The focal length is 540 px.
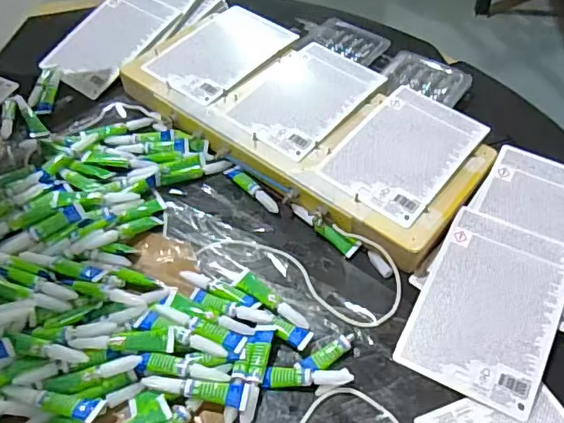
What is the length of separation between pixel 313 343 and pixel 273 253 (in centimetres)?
10.3

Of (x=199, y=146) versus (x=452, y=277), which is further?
(x=199, y=146)

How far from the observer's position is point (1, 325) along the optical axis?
1.518 feet

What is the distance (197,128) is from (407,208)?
0.25 m

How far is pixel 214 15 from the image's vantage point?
2.381 feet

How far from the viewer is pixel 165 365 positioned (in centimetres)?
44.4

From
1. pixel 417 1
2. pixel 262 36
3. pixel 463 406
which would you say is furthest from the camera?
pixel 417 1

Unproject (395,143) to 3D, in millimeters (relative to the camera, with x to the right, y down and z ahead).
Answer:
(121, -72, 559)

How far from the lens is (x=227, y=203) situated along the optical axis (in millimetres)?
576

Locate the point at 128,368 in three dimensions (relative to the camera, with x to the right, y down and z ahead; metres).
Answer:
(-0.121, 0.124, 0.444)

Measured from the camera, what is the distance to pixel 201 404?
1.438 feet

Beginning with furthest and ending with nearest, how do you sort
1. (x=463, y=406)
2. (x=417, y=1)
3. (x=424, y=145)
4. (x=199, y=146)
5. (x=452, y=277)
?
(x=417, y=1) → (x=199, y=146) → (x=424, y=145) → (x=452, y=277) → (x=463, y=406)

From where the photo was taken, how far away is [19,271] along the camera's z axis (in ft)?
1.62

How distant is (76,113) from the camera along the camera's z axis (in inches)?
26.21

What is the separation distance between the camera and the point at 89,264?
50.7cm

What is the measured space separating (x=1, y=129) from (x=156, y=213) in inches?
9.12

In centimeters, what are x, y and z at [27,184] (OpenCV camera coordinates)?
(-26.3, -2.9, 57.9)

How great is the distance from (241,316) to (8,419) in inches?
7.47

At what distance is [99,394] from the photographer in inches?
17.09

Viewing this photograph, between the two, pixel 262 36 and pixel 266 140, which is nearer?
pixel 266 140

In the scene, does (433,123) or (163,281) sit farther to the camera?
(433,123)

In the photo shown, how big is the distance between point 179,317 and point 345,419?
0.16 m

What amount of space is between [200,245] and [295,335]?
137 mm
